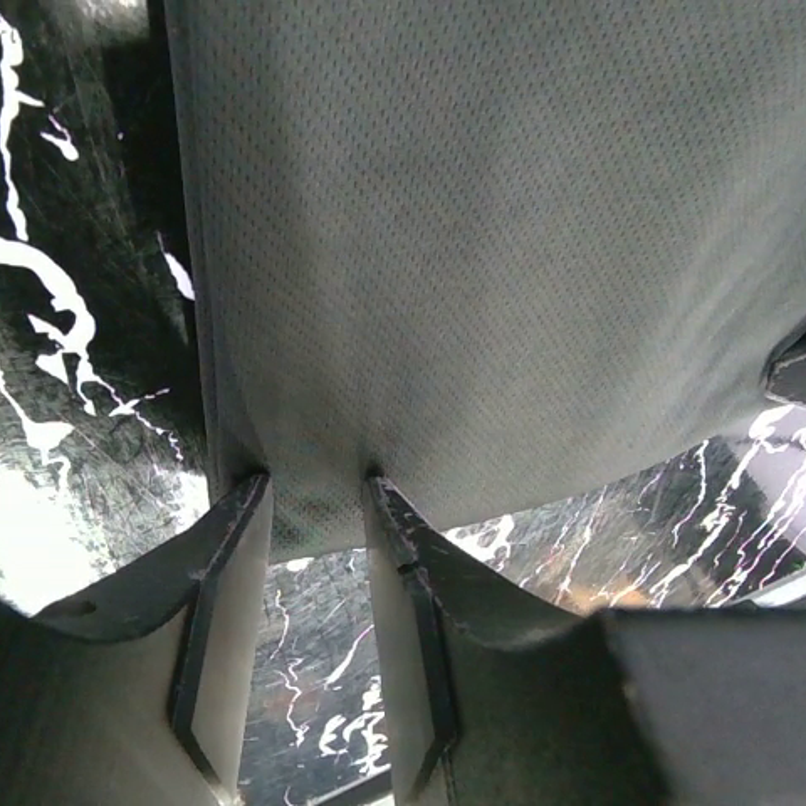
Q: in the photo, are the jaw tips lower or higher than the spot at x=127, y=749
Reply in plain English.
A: In the photo, the jaw tips appear higher than the spot at x=127, y=749.
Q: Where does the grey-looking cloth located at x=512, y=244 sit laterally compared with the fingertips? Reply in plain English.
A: Roughly 4.0 centimeters right.
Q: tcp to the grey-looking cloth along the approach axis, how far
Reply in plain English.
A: About 2.6 centimeters.
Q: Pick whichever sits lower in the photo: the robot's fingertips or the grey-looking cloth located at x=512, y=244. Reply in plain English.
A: The robot's fingertips are lower in the photo.
